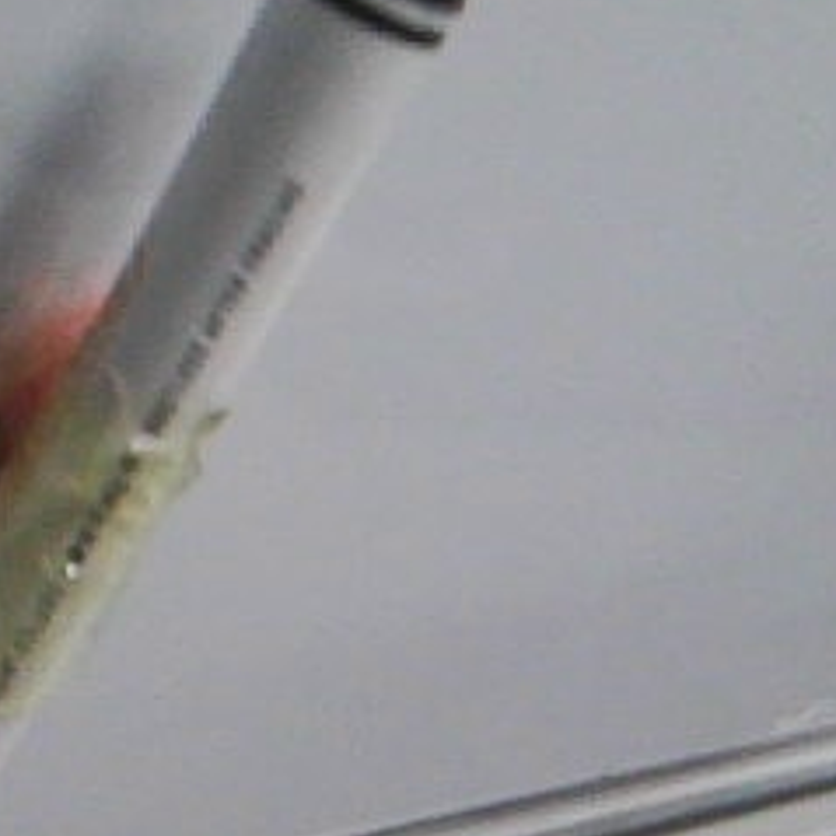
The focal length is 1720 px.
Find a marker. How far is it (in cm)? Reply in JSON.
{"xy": [358, 8], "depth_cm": 14.2}
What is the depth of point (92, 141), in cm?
16.3
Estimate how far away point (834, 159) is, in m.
0.23
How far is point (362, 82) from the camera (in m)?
0.15
